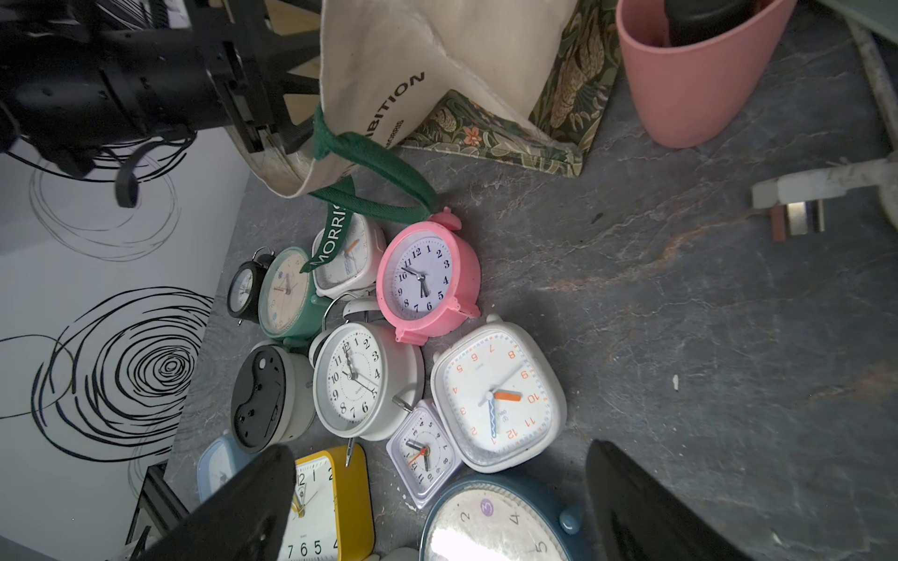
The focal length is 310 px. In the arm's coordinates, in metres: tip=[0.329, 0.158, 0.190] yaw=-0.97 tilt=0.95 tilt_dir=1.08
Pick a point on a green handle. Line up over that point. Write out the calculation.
Green handle: pixel (373, 161)
Where the gripper would land: (561, 427)
Gap right in the picture ≈ -0.082 m
Gap up in the picture ≈ 0.164 m
Picture right, in the arm's axes = (cos(yaw), sin(yaw)) = (cos(-0.97), sin(-0.97)) = (0.565, -0.825)
Picture up, in the arm's axes = (-sin(yaw), cos(yaw)) = (0.825, 0.565)
Move = gap right × picture right + gap up × picture up = -0.082 × (0.565, -0.825) + 0.164 × (0.825, 0.565) = (0.089, 0.160) m
Goal = tip + move = (0.329, 0.158) + (0.089, 0.160) = (0.418, 0.318) m
Length of the move = √(0.089² + 0.160²) = 0.183 m
Already lined up (within 0.02 m)? 0.183 ≥ 0.02, so no
